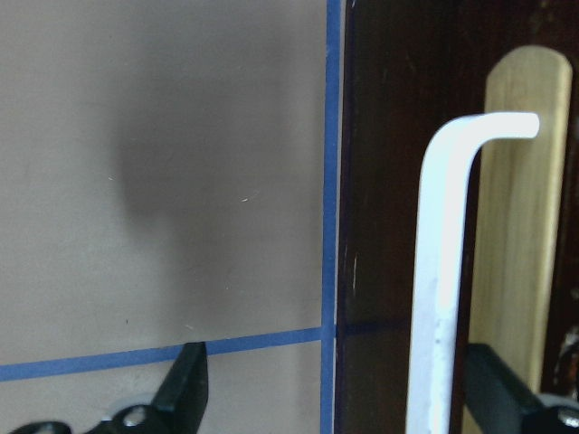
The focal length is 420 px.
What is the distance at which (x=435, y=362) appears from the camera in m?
0.134

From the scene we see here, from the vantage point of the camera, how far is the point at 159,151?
25.8cm

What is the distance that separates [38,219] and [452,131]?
230 millimetres

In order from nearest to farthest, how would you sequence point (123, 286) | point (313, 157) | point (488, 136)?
point (488, 136) → point (123, 286) → point (313, 157)

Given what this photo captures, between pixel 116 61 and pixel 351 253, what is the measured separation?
18.4 cm

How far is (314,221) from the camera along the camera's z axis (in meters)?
0.294

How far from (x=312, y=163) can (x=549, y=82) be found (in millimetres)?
175

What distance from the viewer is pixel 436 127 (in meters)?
0.193

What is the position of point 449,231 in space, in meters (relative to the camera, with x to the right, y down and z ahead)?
(0.046, 0.005, 0.129)

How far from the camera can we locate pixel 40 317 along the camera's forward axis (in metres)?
0.253

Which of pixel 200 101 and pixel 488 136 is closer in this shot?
pixel 488 136

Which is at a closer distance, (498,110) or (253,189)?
(498,110)

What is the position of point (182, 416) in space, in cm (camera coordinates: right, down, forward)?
(-3.0, 5.3, 11.1)

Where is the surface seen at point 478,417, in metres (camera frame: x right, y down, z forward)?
(0.055, 0.062, 0.129)

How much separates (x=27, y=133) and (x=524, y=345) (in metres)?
0.259

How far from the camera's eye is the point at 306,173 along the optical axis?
0.943 ft

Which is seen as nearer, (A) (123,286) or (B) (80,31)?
(B) (80,31)

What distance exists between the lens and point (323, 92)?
0.919 ft

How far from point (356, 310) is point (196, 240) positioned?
4.51 inches

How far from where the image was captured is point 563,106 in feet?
0.400

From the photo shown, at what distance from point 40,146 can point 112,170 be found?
3.9 centimetres

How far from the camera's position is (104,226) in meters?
0.255

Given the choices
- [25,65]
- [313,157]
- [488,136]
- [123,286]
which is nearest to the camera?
[488,136]
